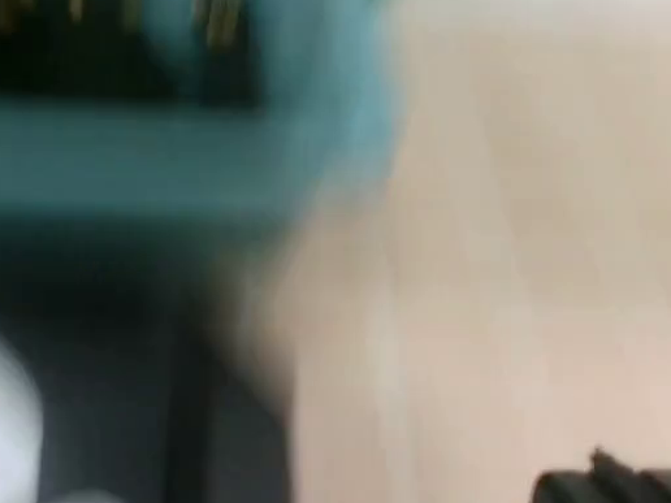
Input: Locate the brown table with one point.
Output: (627, 216)
